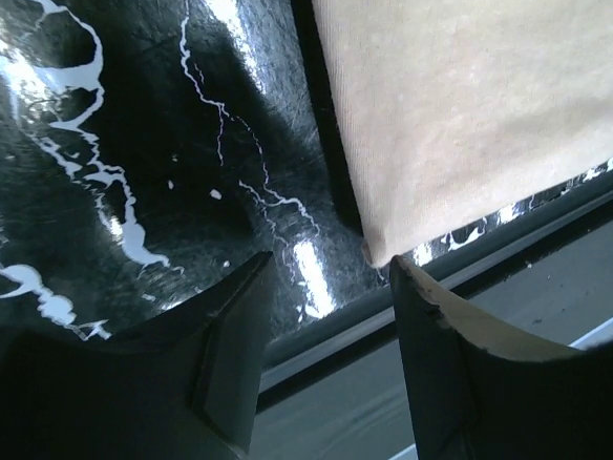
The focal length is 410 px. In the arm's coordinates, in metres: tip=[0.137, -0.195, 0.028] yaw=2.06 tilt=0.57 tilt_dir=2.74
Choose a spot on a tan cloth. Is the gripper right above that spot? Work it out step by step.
Tan cloth: at (490, 76)
Going straight down, the gripper lands at: (308, 235)
Error right in the picture ≈ 0.071 m
Error up in the picture ≈ 0.059 m
Picture right, in the arm's axes = (cos(yaw), sin(yaw)) = (cos(2.06), sin(2.06)) = (-0.470, 0.883)
Picture up, in the arm's axes = (-sin(yaw), cos(yaw)) = (-0.883, -0.470)
Move = error right * picture right + error up * picture up = 0.071 * (-0.470, 0.883) + 0.059 * (-0.883, -0.470) = (-0.085, 0.035) m
Target = tip + move = (0.137, -0.195) + (-0.085, 0.035) = (0.052, -0.160) m
Length of the move = sqrt((-0.085)^2 + 0.035^2) = 0.092 m
Lined up (within 0.02 m)? 0.092 >= 0.02, so no
